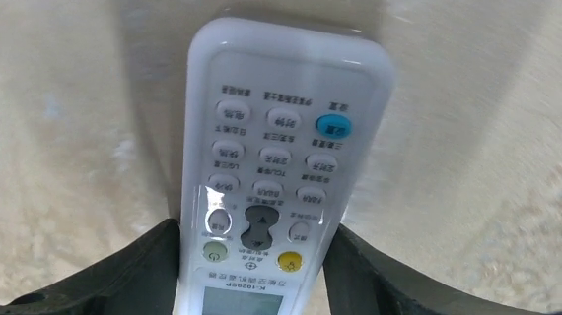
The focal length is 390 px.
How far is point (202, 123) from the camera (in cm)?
10.0
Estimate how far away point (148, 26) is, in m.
0.11
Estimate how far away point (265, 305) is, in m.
0.14
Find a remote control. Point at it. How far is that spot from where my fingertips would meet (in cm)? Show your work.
Where the fingertips would meet: at (250, 228), depth ≈ 14.9 cm
Remote control: at (287, 101), depth ≈ 9.6 cm
Forward = object depth - fingertip depth = 9.6 - 14.9 = -5.3 cm
Right of the fingertips ≈ 1.0 cm
Down from the fingertips ≈ -3.8 cm
Distance = sqrt(forward^2 + right^2 + down^2) = sqrt((-5.3)^2 + 1.0^2 + (-3.8)^2) = 6.6 cm
